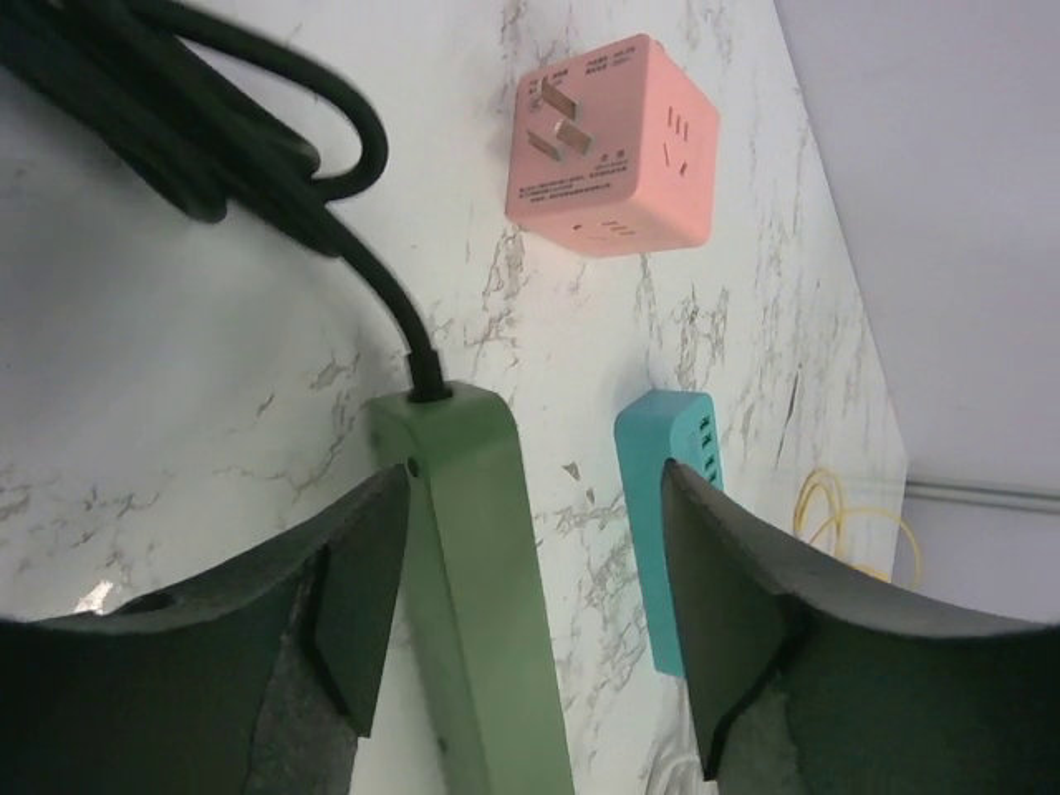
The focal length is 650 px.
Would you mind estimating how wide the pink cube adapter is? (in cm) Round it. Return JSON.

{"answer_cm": 8}

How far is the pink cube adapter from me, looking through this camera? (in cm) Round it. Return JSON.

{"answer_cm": 22}

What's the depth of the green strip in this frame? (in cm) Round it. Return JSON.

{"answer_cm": 17}

